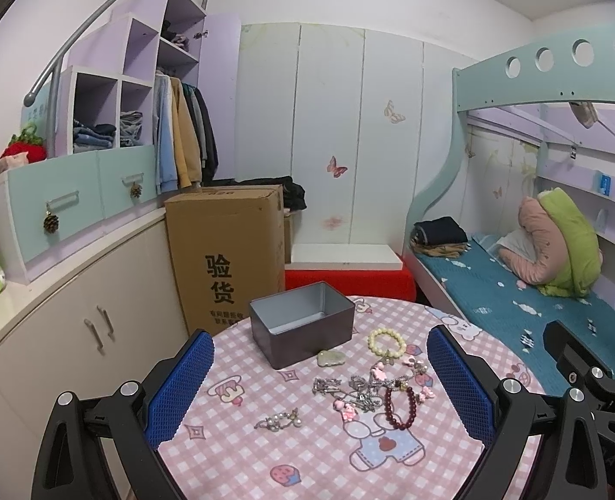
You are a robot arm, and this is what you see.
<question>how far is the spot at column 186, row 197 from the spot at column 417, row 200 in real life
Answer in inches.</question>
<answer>53.8 in</answer>
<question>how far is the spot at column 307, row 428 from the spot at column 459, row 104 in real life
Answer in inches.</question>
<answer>72.1 in</answer>
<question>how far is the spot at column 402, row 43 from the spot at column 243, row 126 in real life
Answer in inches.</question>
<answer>45.6 in</answer>
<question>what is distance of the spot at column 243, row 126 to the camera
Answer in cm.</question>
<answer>147.7 cm</answer>
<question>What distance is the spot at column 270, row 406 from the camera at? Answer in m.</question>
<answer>0.295 m</answer>
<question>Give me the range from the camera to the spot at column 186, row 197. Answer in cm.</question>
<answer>96.7 cm</answer>
